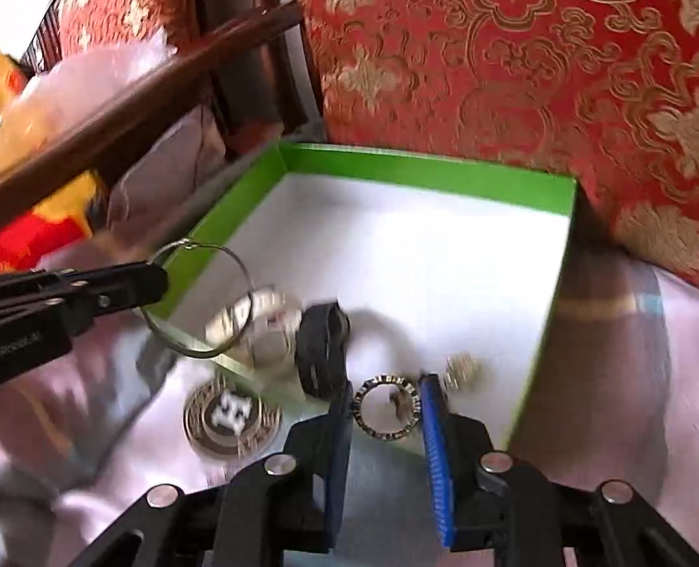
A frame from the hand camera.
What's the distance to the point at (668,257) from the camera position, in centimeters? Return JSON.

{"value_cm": 21.7}

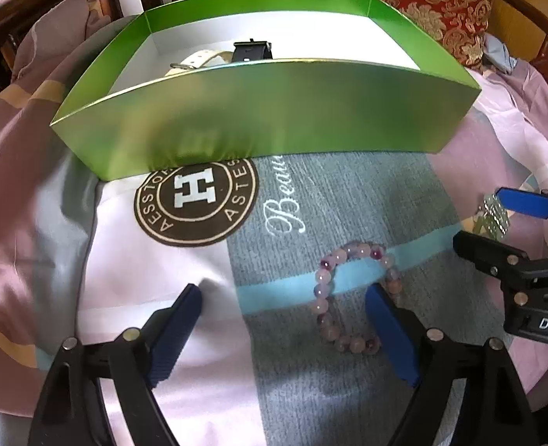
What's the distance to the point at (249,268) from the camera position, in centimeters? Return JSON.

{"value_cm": 12.5}

